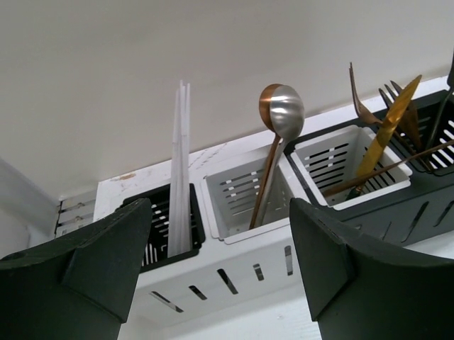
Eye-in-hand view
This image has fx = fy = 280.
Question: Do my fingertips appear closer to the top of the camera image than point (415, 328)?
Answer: yes

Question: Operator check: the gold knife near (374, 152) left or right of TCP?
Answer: right

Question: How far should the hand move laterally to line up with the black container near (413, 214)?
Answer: 172 mm right

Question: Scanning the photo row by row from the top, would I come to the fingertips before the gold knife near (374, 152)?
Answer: no

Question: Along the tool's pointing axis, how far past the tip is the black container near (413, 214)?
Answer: 45 mm

